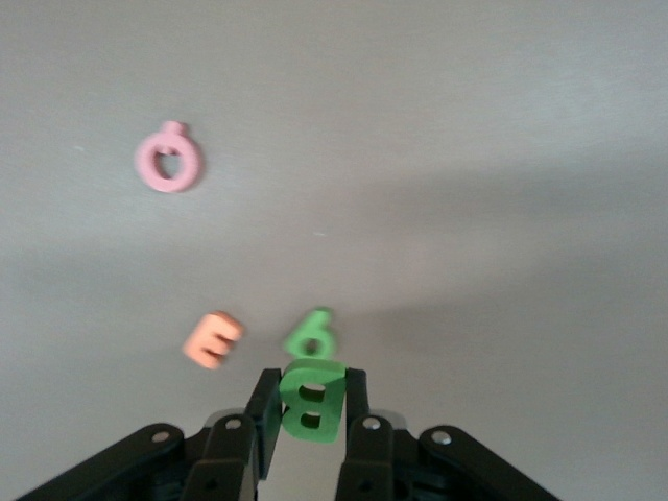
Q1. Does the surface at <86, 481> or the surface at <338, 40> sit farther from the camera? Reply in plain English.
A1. Of the surface at <86, 481> and the surface at <338, 40>, the one sitting further away is the surface at <338, 40>.

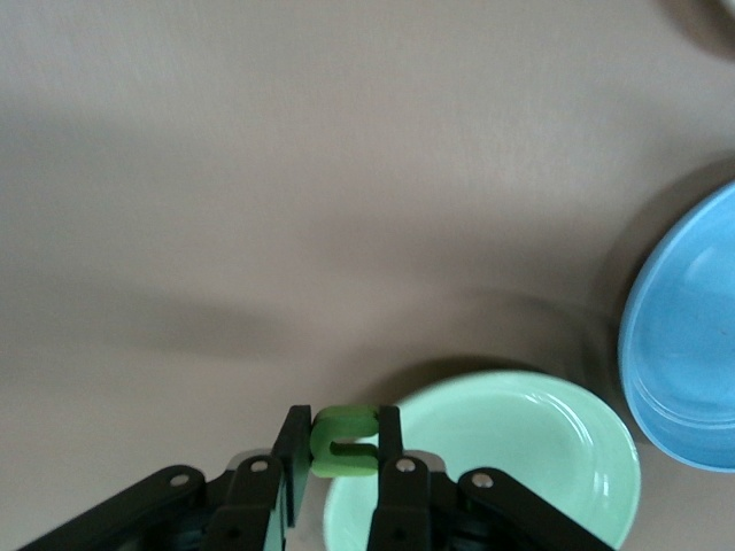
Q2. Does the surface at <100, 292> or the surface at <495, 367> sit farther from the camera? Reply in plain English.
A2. Of the surface at <100, 292> and the surface at <495, 367>, the one sitting further away is the surface at <495, 367>.

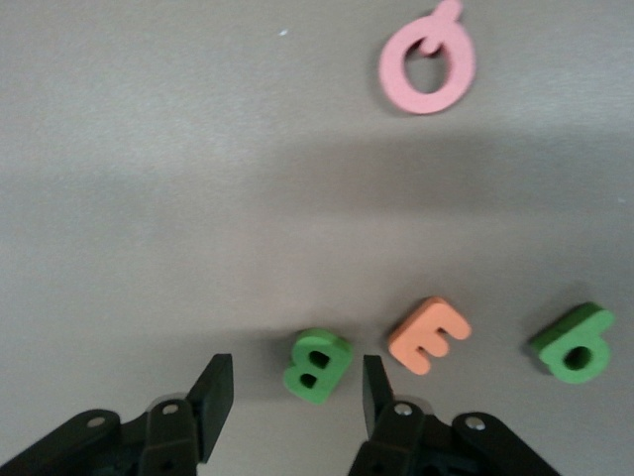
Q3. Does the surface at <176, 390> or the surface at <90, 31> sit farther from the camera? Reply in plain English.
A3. Of the surface at <176, 390> and the surface at <90, 31>, the one sitting further away is the surface at <176, 390>.

